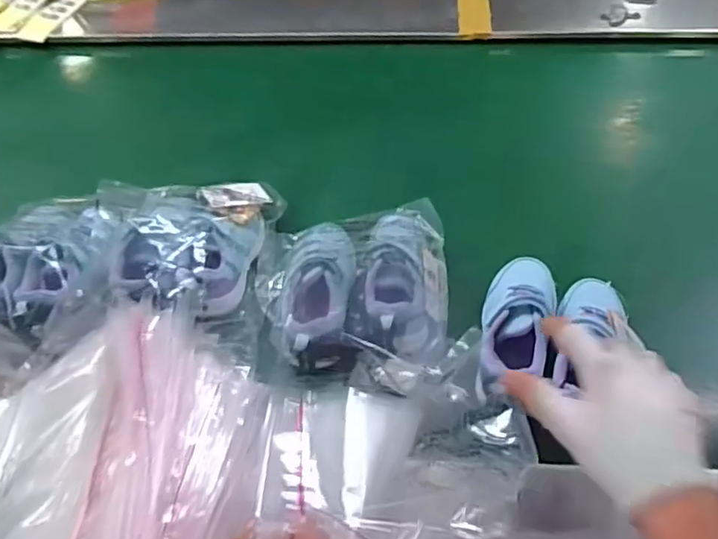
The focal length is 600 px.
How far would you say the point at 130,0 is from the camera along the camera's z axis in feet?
3.909

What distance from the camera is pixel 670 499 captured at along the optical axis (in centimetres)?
34.1

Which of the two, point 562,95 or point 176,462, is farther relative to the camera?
point 562,95

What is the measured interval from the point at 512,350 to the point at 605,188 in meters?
0.567

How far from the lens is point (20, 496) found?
414 millimetres

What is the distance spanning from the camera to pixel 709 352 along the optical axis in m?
0.930

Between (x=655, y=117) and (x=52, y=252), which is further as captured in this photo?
(x=655, y=117)

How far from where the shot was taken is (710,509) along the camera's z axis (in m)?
0.328

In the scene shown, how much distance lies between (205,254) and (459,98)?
592mm

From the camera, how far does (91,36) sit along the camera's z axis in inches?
44.41

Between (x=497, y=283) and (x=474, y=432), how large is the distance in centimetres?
20.7

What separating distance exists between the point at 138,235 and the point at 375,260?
0.264 m

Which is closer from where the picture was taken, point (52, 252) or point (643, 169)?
point (52, 252)

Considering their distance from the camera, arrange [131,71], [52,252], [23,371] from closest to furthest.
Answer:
[23,371]
[52,252]
[131,71]

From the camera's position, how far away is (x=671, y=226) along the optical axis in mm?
976

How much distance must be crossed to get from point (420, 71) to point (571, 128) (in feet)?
0.955

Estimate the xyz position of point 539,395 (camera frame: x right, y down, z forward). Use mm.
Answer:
(129, 88, 417)

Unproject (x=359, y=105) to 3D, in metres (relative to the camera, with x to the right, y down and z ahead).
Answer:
(0.005, -0.292, 1.042)

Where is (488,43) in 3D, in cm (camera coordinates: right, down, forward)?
(23.5, -40.7, 103.1)

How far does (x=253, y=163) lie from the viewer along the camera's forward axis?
1.061 m

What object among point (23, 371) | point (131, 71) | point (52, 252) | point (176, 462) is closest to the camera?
point (176, 462)

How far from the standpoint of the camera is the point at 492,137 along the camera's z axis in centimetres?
105.1

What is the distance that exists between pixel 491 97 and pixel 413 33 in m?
0.180
